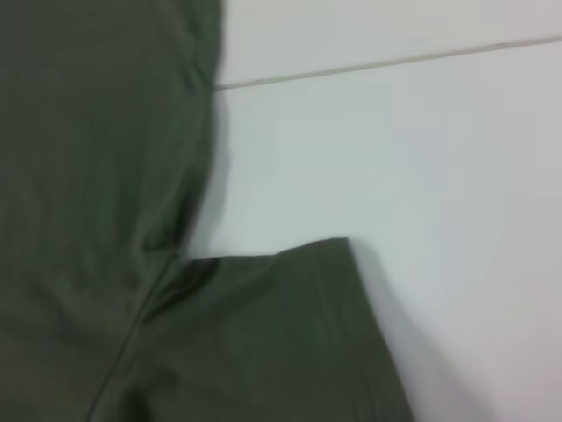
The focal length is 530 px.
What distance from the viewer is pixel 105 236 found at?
0.286 meters

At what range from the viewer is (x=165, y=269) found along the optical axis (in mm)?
264

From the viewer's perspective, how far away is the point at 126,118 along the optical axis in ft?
1.080

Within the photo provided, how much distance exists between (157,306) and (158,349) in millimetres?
20

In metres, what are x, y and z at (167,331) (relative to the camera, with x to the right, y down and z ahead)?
(-0.056, 0.056, 0.251)

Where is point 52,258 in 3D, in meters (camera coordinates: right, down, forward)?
(-0.124, 0.025, 0.285)

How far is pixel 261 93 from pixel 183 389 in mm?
173

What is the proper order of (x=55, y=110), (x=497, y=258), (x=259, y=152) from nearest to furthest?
(x=497, y=258) → (x=259, y=152) → (x=55, y=110)

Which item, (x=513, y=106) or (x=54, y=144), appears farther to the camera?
(x=54, y=144)

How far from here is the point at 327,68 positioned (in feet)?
1.044

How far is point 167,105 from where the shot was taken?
32.8 cm

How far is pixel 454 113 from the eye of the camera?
0.933 ft

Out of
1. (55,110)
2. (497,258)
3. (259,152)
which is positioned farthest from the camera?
(55,110)

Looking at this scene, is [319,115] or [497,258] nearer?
[497,258]

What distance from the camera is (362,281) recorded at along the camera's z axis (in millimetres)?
248

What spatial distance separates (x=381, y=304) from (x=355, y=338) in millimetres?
20

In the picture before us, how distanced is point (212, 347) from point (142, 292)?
4.5cm

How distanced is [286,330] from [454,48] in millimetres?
187

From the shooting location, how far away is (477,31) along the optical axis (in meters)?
0.310

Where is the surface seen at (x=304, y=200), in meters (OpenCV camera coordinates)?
(0.009, -0.006, 0.275)

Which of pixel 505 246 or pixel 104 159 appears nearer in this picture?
pixel 505 246

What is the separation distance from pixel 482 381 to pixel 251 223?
12.9cm

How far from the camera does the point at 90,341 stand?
256 mm
